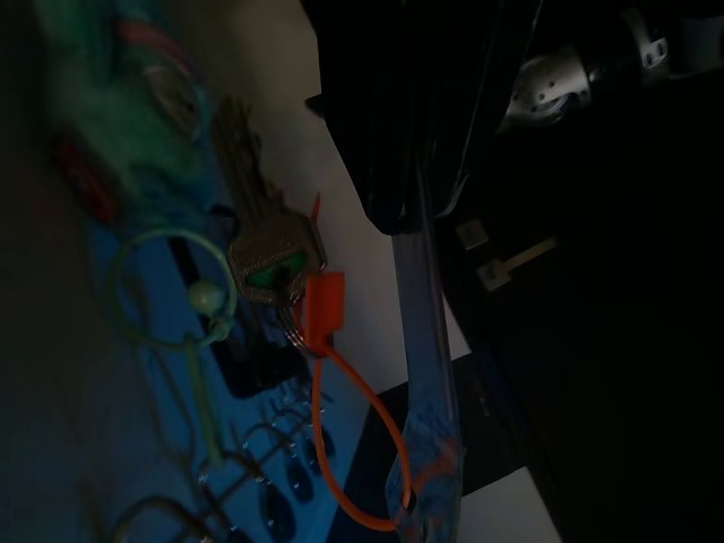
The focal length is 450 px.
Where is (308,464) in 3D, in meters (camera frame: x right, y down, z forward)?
(-0.027, 0.094, 0.228)

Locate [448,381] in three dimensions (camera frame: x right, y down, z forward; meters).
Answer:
(0.016, 0.019, 0.083)

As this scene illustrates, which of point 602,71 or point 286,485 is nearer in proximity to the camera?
point 286,485

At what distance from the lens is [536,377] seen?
2.712 ft

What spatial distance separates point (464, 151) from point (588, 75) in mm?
331

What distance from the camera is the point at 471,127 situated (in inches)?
2.82

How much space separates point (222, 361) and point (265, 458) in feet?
0.142

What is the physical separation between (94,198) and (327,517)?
0.608ft

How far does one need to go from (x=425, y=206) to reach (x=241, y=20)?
0.877m

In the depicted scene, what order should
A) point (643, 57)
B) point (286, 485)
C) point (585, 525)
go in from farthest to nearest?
point (585, 525)
point (643, 57)
point (286, 485)

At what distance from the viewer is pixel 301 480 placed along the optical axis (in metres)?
0.211

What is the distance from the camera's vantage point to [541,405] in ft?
2.695

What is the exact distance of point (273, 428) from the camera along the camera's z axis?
0.666ft

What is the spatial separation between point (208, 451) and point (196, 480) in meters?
0.012

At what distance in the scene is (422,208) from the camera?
3.25 inches

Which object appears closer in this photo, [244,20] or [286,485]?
[286,485]

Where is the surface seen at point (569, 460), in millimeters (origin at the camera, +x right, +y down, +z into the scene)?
(380, 326, 804)

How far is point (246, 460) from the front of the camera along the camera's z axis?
0.164 meters

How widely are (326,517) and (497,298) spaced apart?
0.697 metres

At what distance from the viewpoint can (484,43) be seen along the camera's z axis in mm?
62

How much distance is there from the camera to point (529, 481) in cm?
81.8

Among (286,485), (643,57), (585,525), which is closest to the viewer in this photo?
(286,485)
